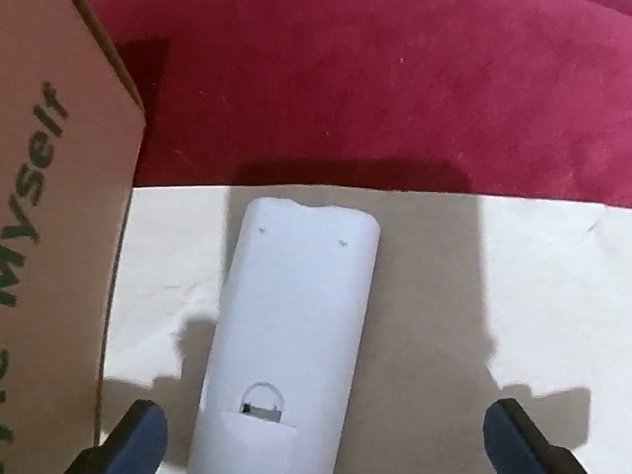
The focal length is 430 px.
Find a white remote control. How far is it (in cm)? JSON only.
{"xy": [280, 368], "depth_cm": 12.6}
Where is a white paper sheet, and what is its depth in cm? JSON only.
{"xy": [569, 308], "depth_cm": 13.9}
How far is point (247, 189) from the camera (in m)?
0.158
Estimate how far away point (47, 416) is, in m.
0.107
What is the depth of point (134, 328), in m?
0.148
